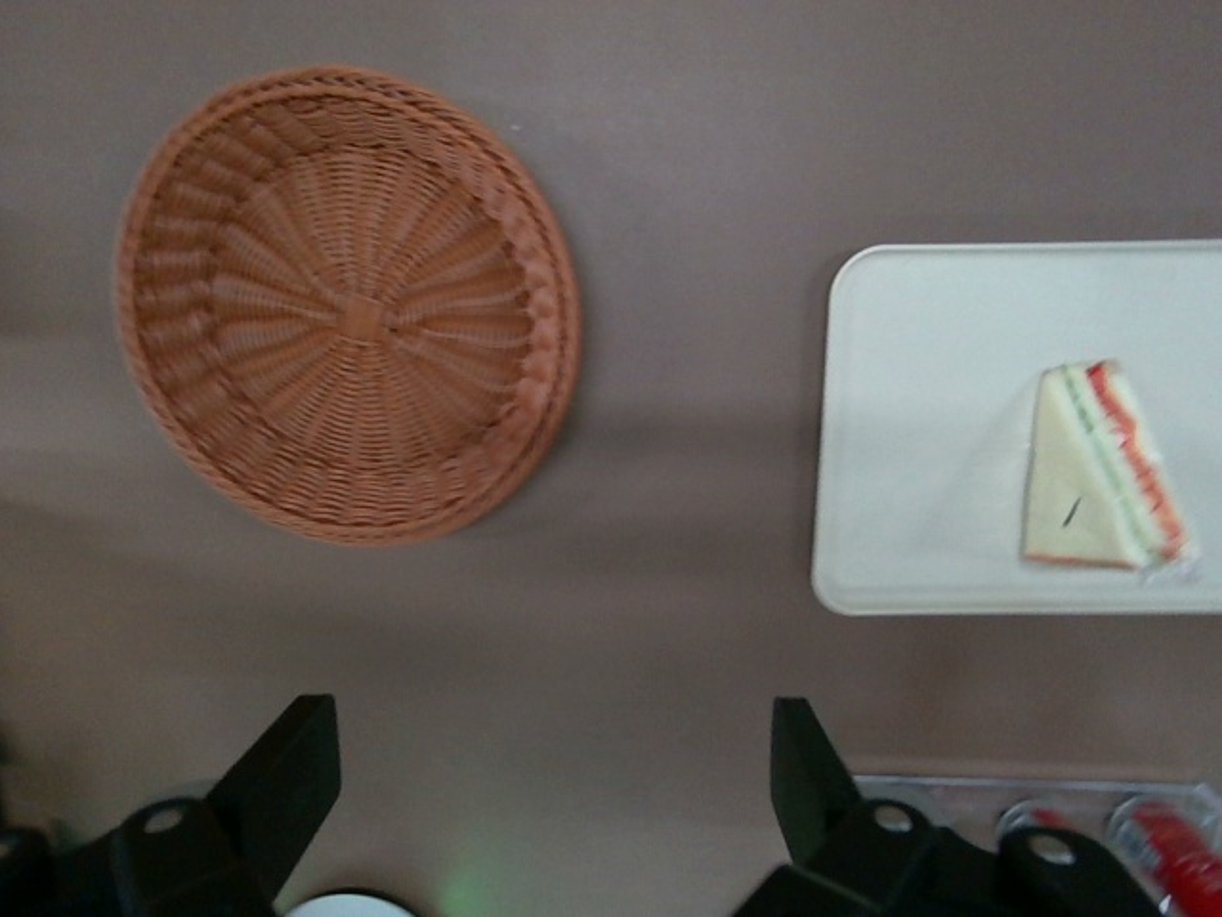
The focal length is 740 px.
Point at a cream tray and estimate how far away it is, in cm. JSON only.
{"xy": [934, 442], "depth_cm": 52.6}
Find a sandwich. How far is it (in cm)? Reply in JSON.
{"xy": [1110, 470], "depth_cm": 49.1}
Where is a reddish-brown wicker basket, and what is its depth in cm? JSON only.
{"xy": [348, 302], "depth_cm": 49.6}
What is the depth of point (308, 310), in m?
0.50
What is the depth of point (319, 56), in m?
0.47
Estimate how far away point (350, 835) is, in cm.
63.3
